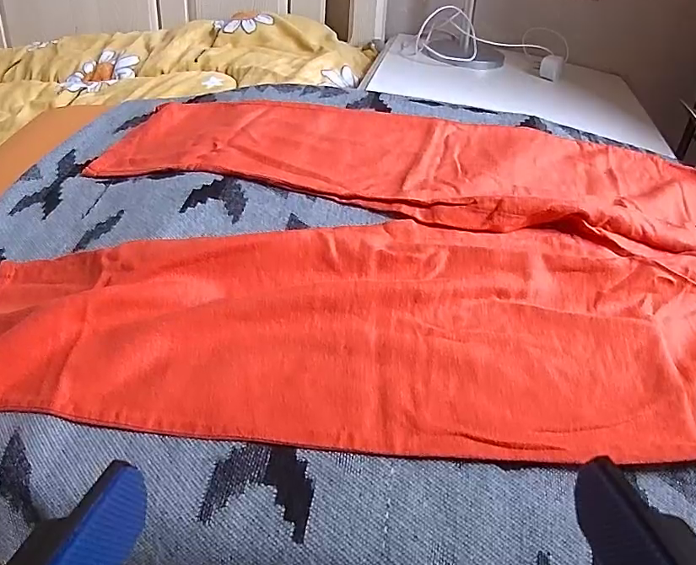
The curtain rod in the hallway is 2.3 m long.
The white nightstand seen at <534, 90> vs the grey patterned blanket seen at <365, 524>: is the first one farther from the camera? Answer in JSON.
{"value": true}

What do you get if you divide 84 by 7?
Dividing 84 by 7 gives 12.

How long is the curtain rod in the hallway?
The curtain rod in the hallway is 2.3 m long.

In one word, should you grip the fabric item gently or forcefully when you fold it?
Gently

what depth is point <27, 141> at
(Unit: centimetres) No need to be exact. Answer in JSON.
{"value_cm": 64}

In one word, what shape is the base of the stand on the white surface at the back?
Round

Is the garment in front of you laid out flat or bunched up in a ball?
It is laid out mostly flat, with some wrinkles.

